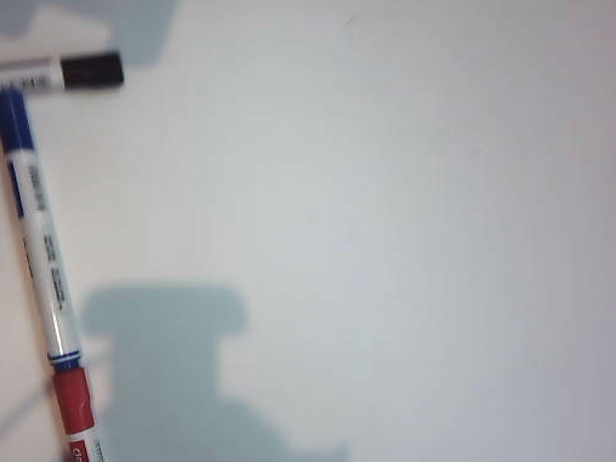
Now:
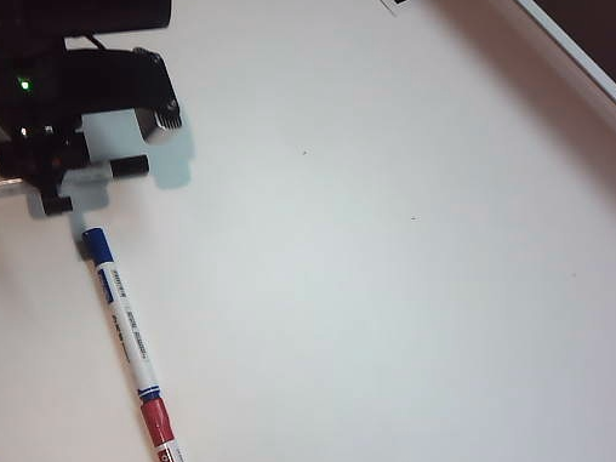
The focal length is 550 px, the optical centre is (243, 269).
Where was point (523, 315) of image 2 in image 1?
[574, 307]
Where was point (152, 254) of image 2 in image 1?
[96, 146]
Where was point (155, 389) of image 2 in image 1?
[74, 356]
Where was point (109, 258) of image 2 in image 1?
[27, 144]
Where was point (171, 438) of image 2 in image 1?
[90, 425]
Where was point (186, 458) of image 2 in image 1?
[106, 449]
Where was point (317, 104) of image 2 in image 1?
out of view
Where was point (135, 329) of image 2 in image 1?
[52, 263]
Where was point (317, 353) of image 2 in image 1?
[307, 325]
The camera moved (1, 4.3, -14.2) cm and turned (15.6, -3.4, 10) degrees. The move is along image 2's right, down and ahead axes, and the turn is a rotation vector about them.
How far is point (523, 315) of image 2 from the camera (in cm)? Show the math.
In image 1: (574, 307)
Lens distortion: small
Corrected for the turn = (574, 307) rotated by (-15.6, 3.4, -10) degrees = (652, 400)
Shift in x = 652 - 523 = 129 px
Pixels from centre = 652 - 243 = 409 px
Depth = (focal length × move right - pixels from centre × move ahead) / shift = (550 × 1 - 409 × (-14.2)) / 129 = (550 - (-5807.8)) / 129 = 6357.8 / 129 = 49.3 cm
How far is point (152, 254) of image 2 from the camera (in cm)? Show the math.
In image 1: (96, 146)
Lens distortion: small
Corrected for the turn = (96, 146) rotated by (-15.6, 3.4, -10) degrees = (127, 321)
Shift in y = 321 - 254 = 67 px
Pixels from centre = 321 - 269 = 52 px
Depth = (focal length × move down - pixels from centre × move ahead) / shift = (550 × 4.3 - 52 × (-14.2)) / 67 = (2365 - (-738.4)) / 67 = 3103.4 / 67 = 46.3 cm
